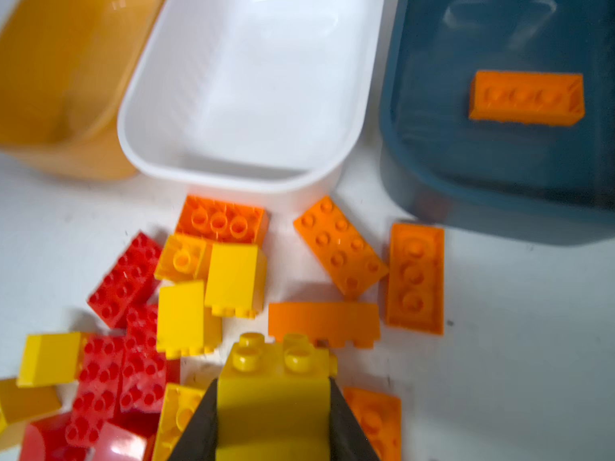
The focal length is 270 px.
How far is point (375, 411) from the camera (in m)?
0.156
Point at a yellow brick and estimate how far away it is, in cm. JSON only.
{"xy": [237, 263], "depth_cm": 17.7}
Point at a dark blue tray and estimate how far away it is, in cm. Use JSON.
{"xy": [507, 179], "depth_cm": 18.7}
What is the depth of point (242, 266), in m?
0.176
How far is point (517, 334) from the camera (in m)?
0.164
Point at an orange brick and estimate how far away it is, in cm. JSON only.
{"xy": [529, 97], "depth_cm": 19.1}
